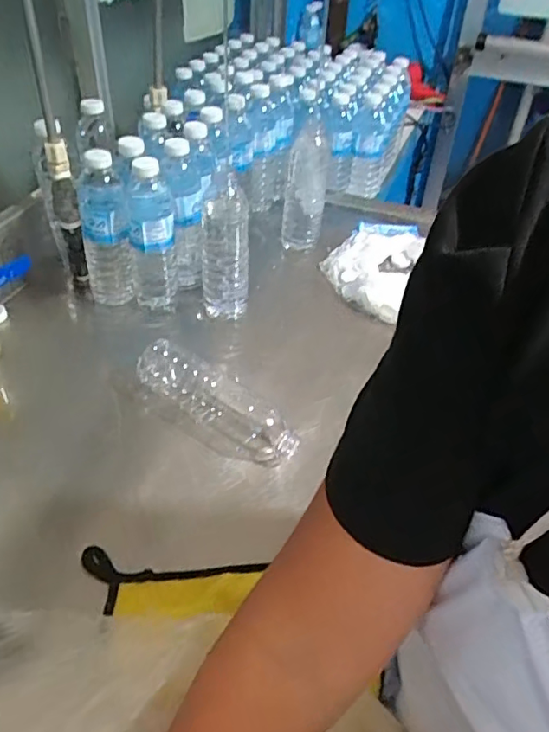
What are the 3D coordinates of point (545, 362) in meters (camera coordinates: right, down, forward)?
(0.099, -0.001, 0.204)

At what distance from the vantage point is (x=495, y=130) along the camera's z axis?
2.546m

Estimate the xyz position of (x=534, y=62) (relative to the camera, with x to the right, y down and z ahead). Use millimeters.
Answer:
(753, -878, 1614)

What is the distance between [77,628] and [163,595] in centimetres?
8.4

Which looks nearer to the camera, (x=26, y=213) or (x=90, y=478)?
(x=90, y=478)

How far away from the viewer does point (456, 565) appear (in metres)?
0.270

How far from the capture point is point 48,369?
692mm

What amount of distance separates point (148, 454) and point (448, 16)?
1.535 m

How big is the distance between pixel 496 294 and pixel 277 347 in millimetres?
553

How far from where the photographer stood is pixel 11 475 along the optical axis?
581mm

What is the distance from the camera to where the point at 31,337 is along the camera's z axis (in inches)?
28.80

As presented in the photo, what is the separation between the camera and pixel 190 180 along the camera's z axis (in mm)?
742

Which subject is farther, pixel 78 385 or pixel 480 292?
pixel 78 385

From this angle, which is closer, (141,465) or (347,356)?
(141,465)

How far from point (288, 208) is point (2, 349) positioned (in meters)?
0.457

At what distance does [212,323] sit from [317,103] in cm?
51.5

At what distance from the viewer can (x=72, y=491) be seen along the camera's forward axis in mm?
570

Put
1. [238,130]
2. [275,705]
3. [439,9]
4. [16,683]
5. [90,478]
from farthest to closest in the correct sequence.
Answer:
1. [439,9]
2. [238,130]
3. [90,478]
4. [16,683]
5. [275,705]

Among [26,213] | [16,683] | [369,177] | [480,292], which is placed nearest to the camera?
[480,292]

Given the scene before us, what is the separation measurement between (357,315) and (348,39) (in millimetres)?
1270

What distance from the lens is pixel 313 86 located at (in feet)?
3.502

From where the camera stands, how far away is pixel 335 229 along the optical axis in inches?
44.81

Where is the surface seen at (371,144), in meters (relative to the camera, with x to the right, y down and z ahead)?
(0.180, -0.414, 1.043)
